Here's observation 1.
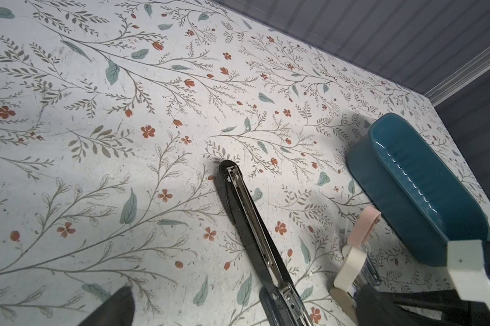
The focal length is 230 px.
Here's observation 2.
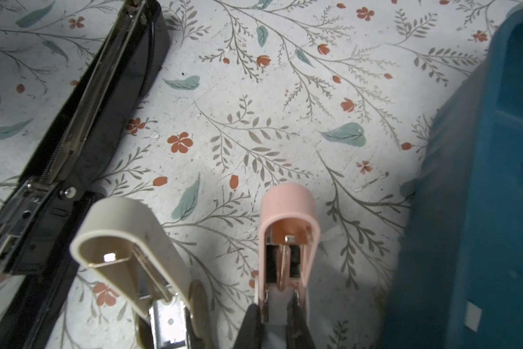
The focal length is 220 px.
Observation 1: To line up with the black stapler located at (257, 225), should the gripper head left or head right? Right
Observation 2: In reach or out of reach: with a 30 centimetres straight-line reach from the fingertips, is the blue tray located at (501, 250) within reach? Yes
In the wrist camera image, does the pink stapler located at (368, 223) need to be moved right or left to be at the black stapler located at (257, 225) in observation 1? Left
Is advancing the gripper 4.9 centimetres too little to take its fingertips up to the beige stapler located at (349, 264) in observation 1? Yes
